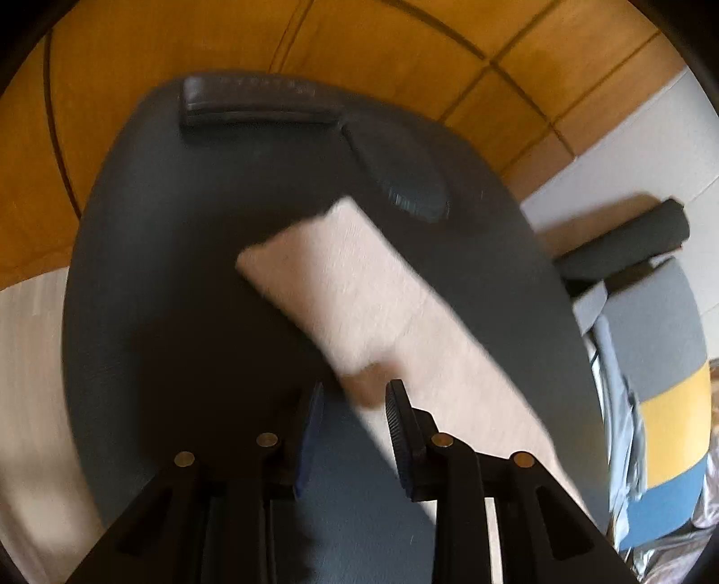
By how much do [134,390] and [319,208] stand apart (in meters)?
0.147

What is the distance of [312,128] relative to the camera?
0.203m

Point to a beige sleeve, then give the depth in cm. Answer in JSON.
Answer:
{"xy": [349, 288], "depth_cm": 15.0}

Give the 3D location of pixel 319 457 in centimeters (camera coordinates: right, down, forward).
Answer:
(-1.5, 6.4, 11.1)

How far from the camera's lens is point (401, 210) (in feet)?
0.672

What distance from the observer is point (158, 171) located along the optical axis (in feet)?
0.411

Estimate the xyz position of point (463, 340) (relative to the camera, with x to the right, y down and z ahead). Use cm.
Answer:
(7.4, 1.8, 17.5)

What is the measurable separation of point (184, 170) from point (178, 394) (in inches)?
5.30

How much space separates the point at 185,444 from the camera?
88 mm

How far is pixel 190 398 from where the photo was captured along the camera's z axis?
97 millimetres

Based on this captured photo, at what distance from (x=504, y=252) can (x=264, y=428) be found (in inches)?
11.02

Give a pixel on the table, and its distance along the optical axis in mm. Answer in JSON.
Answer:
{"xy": [157, 268], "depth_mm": 109}

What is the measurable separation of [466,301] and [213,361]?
173 mm

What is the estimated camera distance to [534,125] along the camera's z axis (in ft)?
1.689

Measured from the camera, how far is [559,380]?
22.9cm

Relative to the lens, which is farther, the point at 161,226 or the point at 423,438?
the point at 161,226

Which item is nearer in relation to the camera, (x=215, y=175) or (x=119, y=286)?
(x=119, y=286)

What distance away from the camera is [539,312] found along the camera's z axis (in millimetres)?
253

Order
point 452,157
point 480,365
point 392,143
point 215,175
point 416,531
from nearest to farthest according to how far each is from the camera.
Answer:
point 416,531, point 215,175, point 480,365, point 392,143, point 452,157

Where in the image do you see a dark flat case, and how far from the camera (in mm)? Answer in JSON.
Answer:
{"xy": [256, 105], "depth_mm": 158}
